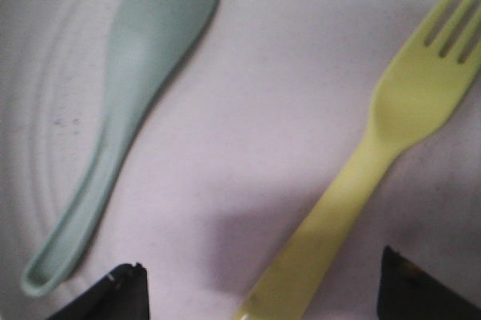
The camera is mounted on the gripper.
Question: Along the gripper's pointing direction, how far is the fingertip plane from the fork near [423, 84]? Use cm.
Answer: Still 4.1 cm.

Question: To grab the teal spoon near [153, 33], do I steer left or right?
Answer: The teal spoon near [153, 33]? left.

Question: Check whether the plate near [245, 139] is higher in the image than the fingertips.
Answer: Yes.

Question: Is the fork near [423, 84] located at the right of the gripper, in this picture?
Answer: yes

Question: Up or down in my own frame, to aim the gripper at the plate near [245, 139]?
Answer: To aim directly at the plate near [245, 139], the end effector must shift, in its own frame, up.

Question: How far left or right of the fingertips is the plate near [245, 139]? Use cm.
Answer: About 0.6 cm left.

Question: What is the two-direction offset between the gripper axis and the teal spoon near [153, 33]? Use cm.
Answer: Move the gripper 4.2 cm left and 7.1 cm up.

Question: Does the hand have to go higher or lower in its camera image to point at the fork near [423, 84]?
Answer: I'd say up.

